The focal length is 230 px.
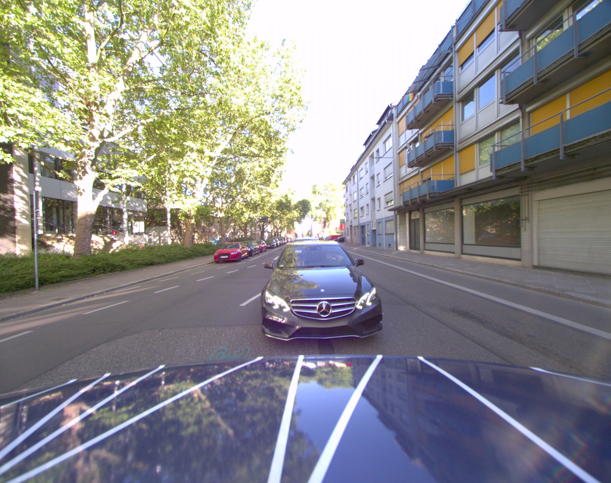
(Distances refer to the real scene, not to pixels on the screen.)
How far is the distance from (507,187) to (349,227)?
35.5m

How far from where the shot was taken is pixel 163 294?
7588mm

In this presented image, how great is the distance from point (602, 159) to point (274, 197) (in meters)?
38.8

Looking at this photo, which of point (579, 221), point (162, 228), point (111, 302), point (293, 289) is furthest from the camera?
point (162, 228)

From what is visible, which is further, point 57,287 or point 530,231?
point 530,231

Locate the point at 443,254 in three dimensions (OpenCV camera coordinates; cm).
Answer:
(868, 82, 1476)

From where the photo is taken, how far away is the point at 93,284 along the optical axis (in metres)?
9.06

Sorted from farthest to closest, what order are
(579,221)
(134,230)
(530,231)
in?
(134,230), (530,231), (579,221)

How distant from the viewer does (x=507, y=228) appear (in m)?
17.0

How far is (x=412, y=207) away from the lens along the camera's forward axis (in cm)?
1748

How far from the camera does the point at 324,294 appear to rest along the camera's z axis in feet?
10.9

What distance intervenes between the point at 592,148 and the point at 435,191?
23.8ft

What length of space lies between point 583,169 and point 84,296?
53.0ft

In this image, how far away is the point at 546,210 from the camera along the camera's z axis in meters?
8.50

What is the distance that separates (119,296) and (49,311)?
1756 mm

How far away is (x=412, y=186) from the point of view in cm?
1860

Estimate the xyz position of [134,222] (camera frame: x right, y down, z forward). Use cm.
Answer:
(-2269, -249, 3027)

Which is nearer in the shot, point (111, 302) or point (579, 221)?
point (111, 302)

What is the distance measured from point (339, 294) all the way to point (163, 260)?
47.2ft

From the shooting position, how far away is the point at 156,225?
40485 mm

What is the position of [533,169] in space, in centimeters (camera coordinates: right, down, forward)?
(724, -229, 744)

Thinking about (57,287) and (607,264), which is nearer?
(607,264)

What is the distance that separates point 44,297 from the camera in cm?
712
